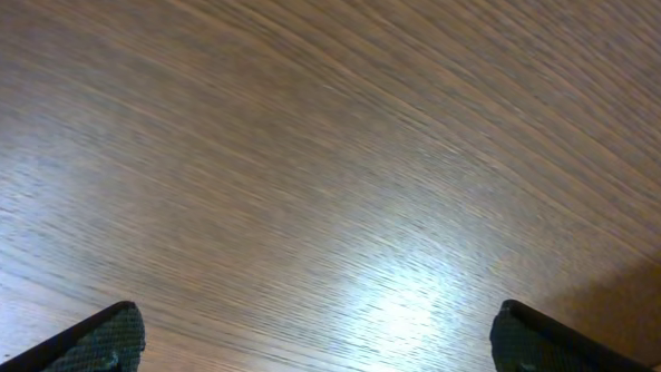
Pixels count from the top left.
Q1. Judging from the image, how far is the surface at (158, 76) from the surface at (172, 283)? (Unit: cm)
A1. 10.7 cm

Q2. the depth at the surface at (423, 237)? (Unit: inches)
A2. 7.3 in

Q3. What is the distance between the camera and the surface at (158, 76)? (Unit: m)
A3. 0.142 m

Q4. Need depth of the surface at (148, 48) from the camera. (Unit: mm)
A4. 137 mm

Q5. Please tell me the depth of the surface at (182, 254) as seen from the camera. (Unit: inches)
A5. 7.1 in

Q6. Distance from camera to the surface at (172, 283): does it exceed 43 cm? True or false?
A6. False

